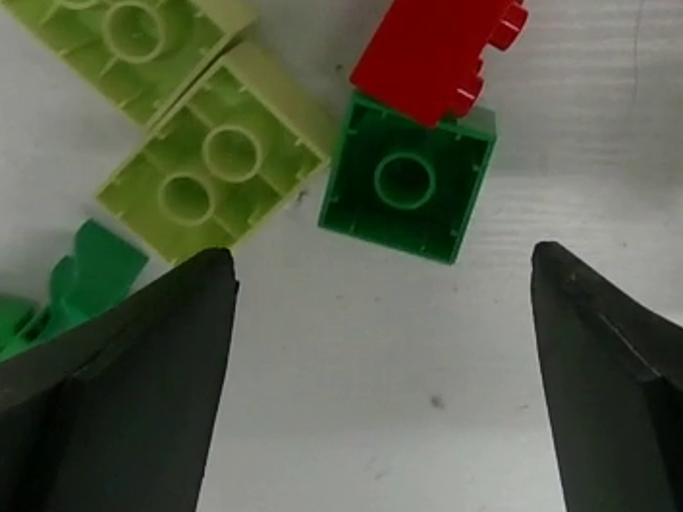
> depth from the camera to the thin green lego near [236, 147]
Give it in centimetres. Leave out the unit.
16.7
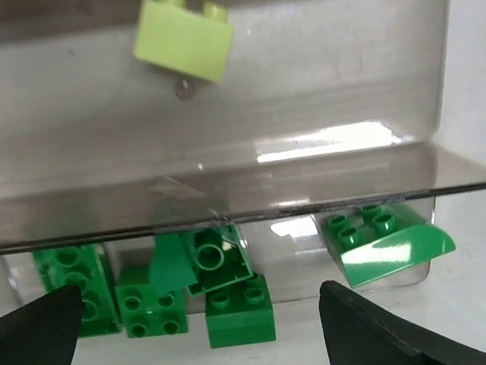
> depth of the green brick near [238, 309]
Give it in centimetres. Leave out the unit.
19.0
